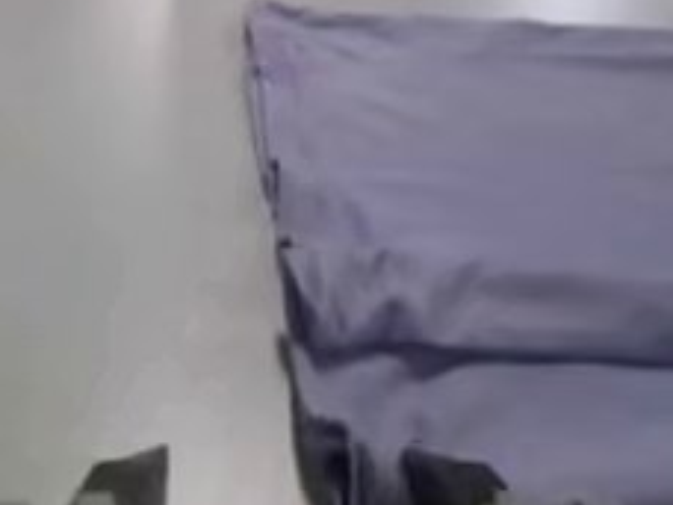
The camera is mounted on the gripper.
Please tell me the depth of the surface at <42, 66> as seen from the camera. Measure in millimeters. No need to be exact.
~409 mm
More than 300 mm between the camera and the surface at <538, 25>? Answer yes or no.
Yes
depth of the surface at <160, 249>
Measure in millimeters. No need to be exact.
~314 mm
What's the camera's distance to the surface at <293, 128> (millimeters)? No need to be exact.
~362 mm
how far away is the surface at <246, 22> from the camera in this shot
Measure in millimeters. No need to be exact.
~442 mm
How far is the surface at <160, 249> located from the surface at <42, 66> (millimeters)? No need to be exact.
~143 mm
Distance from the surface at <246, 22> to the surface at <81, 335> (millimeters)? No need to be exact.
~212 mm
